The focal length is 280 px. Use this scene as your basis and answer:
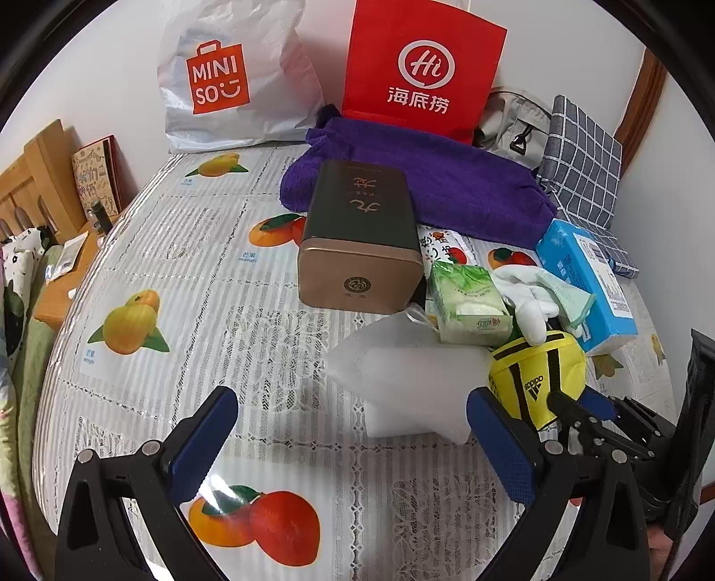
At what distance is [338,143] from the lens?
1.022 feet

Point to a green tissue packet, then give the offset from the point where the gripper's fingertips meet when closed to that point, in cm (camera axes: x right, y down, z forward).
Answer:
(469, 304), offset (8.8, -4.0, 6.3)

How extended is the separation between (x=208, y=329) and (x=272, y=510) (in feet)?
0.44

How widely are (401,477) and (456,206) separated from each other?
9.84 inches

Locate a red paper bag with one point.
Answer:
[420,66]

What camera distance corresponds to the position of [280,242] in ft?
0.79

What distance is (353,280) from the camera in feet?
0.59

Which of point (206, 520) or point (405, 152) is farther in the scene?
point (405, 152)

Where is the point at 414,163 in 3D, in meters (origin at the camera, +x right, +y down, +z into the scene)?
(0.090, -0.214, 0.354)

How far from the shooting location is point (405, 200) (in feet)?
0.65

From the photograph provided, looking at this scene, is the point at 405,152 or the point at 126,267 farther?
the point at 405,152

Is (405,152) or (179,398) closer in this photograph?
(179,398)

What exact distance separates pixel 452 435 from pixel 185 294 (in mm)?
227

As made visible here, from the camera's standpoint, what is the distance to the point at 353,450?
156 mm

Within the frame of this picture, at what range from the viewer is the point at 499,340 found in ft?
0.62

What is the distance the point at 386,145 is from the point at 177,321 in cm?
37.0

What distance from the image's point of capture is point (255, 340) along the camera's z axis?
0.613 ft

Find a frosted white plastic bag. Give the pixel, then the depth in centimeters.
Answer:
(401, 380), 16.5 centimeters

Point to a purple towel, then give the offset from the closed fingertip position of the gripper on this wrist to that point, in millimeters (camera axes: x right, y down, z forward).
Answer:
[438, 178], offset (119, -219, 210)

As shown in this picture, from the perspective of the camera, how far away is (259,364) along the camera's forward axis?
178 mm

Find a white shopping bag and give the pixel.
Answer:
(232, 85)

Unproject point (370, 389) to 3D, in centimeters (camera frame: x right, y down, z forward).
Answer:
(1.1, 5.0, 16.7)
